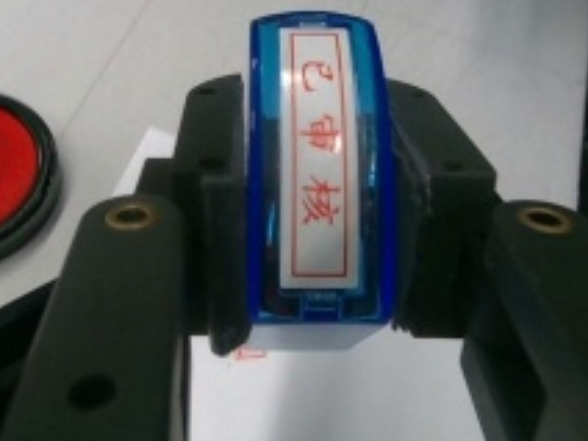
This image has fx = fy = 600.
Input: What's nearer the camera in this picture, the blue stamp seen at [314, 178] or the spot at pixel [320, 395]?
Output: blue stamp seen at [314, 178]
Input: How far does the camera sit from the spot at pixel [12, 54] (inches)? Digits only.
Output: 9.4
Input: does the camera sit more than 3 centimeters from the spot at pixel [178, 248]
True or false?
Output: True
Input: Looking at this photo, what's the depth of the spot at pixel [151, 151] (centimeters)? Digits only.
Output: 22.8
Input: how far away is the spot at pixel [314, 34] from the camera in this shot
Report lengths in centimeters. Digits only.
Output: 10.1
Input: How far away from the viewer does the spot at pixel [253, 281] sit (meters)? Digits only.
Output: 0.094
